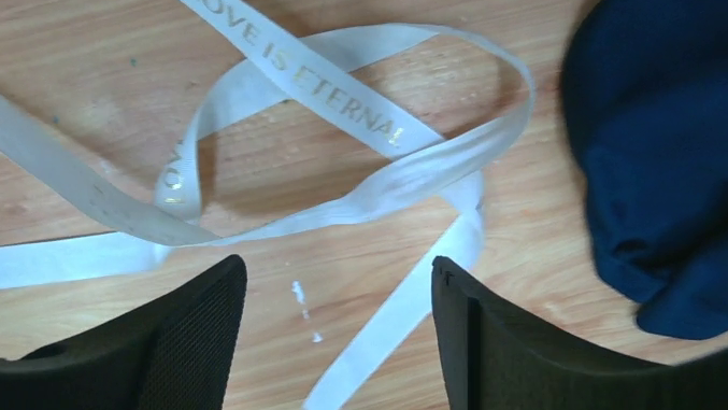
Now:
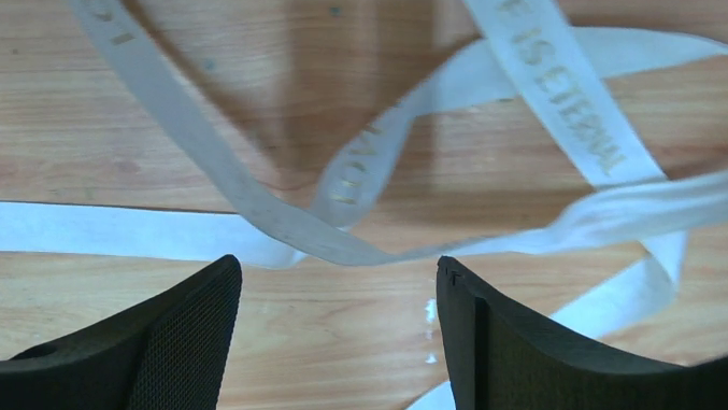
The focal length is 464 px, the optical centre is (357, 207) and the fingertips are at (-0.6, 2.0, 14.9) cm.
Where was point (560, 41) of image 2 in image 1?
[296, 49]
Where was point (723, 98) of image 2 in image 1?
[464, 65]
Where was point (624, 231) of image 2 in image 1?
[423, 190]
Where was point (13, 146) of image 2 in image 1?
out of view
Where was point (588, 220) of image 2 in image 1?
[393, 186]
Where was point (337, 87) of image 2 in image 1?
[155, 117]
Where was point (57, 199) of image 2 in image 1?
out of view
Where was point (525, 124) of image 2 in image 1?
[310, 117]
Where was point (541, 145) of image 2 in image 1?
[330, 132]
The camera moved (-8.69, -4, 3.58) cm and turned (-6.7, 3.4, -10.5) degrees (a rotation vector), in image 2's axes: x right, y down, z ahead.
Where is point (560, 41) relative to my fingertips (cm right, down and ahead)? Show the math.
In image 1: (296, 49)
Lens distortion: small
With the camera's turn undone = (296, 49) rotated by (6.7, -3.4, 10.5) degrees = (301, -27)
Disparity in x = 301 − 560 = -259 px
Pixels from centre = 301 − 357 = -56 px
Depth = (focal length × move right − pixels from centre × move ahead) ÷ disparity = (464 × (-8.69) − (-56) × 3.58) ÷ (-259) = (-4032.16 − (-200.48)) ÷ (-259) = -3831.68 ÷ (-259) = 14.8 cm
Right of the camera = (x − centre x) × depth ÷ focal length = (560 − 357) × 14.8 ÷ 464 = 6.5 cm
Down from the camera = (y − centre y) × depth ÷ focal length = (41 − 207) × 14.8 ÷ 464 = -5.3 cm
Offset = (right, down, depth) − fingertips = (6.5, -5.3, 14.8) − (-0.6, 2.0, 14.9) = (7.1, -7.3, -0.1) cm
Would closing now pinch that exact spot? no
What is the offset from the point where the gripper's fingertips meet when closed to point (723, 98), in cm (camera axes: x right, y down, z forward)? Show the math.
In image 1: (464, 65)
Lens distortion: small
With the camera's turn undone = (464, 65) rotated by (6.7, -3.4, 10.5) degrees = (469, 26)
Disparity in x = 469 − 723 = -254 px
Pixels from centre = 469 − 357 = 112 px
Depth = (focal length × move right − pixels from centre × move ahead) ÷ disparity = (464 × (-8.69) − 112 × 3.58) ÷ (-254) = (-4032.16 − 400.96) ÷ (-254) = -4433.12 ÷ (-254) = 17.5 cm
Right of the camera ≈ 14.0 cm
Down from the camera ≈ -4.1 cm
Offset = (right, down, depth) − fingertips = (14.0, -4.1, 17.5) − (-0.6, 2.0, 14.9) = (14.6, -6.1, 2.6) cm
Would closing now pinch that exact spot? no
